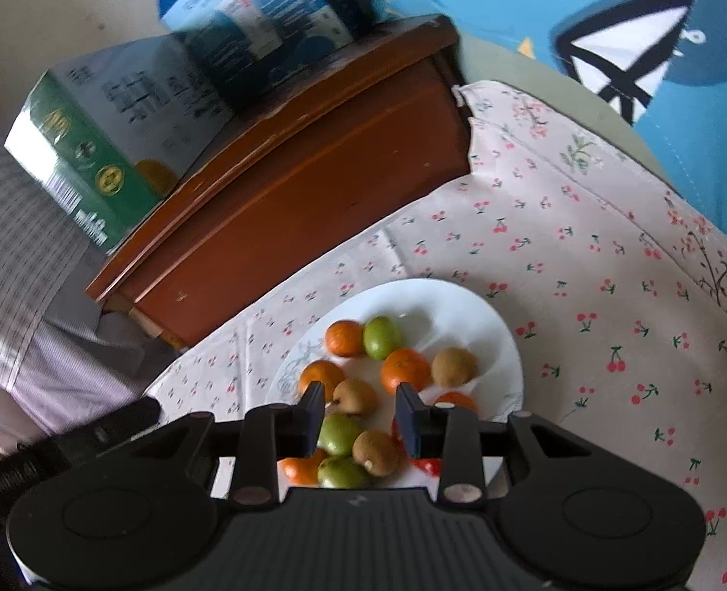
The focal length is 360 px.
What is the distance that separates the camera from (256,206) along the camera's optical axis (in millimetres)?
342

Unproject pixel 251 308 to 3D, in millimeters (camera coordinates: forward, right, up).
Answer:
(413, -134, -15)

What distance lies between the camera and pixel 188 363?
0.425m

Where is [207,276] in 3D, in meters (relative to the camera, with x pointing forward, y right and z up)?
(0.383, -0.179, 0.023)

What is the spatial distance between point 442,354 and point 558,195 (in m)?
0.155

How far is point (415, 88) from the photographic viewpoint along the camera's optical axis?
294 mm

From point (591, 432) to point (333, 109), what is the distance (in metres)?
0.318

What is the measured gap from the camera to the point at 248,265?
38.8 centimetres

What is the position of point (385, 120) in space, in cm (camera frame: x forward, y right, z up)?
(31.0, 2.1, 16.6)

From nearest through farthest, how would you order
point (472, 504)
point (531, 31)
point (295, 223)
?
1. point (472, 504)
2. point (531, 31)
3. point (295, 223)

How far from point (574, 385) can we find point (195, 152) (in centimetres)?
44.9

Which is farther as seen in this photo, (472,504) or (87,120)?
(87,120)

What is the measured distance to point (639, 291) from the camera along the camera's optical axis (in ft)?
0.599

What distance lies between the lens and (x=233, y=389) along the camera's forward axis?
1.146ft

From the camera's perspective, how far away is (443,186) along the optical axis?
0.349 m

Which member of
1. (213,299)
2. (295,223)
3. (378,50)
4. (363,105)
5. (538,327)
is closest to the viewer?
(538,327)

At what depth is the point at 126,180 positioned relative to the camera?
277 mm

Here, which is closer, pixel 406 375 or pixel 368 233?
pixel 406 375

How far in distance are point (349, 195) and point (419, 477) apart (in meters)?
0.272

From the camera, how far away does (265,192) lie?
33.3cm

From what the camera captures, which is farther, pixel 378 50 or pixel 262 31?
pixel 262 31

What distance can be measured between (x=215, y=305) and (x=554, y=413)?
14.94 inches

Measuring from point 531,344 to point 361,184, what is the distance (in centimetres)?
22.8
